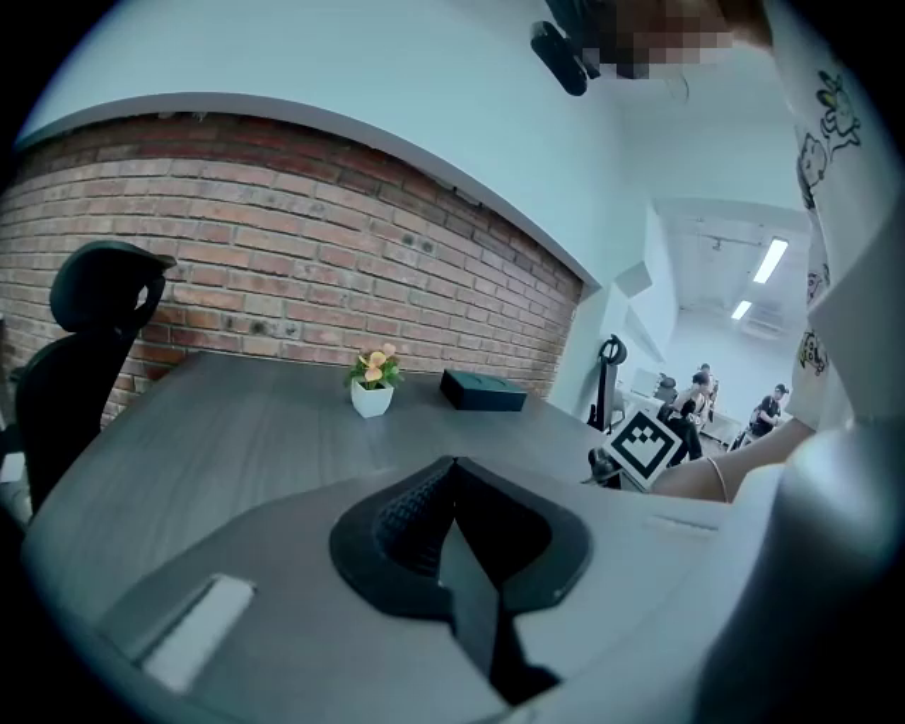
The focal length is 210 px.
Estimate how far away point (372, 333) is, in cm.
65.9
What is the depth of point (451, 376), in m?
0.635
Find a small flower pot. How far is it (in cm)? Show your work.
Location: (372, 403)
Edge pixels: (351, 398), (389, 404)
Apparent size = sqrt((389 - 351)^2 + (404 - 398)^2) = 38 px
Actual size: about 7.8 cm
Distance from the camera = focal length * actual size / apparent size = 210 * 7.8 / 38 = 43.1 cm
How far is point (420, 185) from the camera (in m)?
0.578
